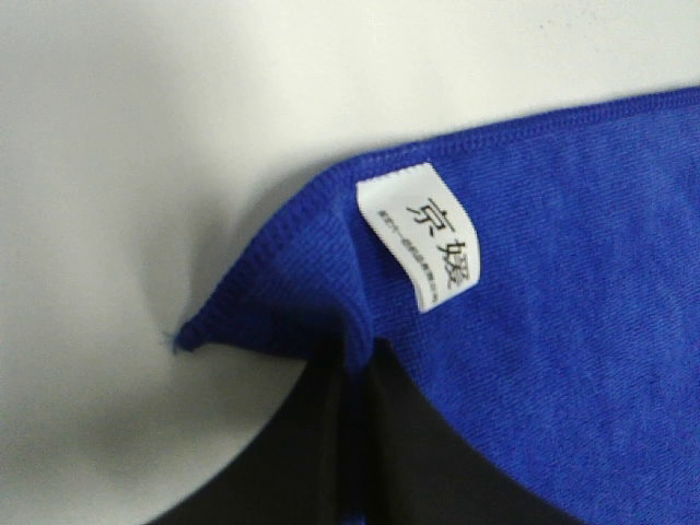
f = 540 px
is the surface at x=631, y=78 more distant from the lens than the surface at x=93, y=396
a: No b: Yes
=> b: Yes
What distance is the tag @ x=421, y=236 from the camera at?
a: 0.119 meters b: 0.200 meters c: 0.042 meters d: 0.070 meters
=> a: 0.119 meters
Give me the depth of the table @ x=131, y=131.
a: 0.203 meters b: 0.407 meters c: 0.051 meters d: 0.101 meters
=> d: 0.101 meters
need distance the surface at x=615, y=416 to the tag @ x=421, y=236
a: 0.088 meters b: 0.039 meters c: 0.059 meters
=> a: 0.088 meters
The surface at x=311, y=166 or the surface at x=610, y=153: which one is nearer the camera?
a: the surface at x=610, y=153 b: the surface at x=311, y=166
=> b: the surface at x=311, y=166
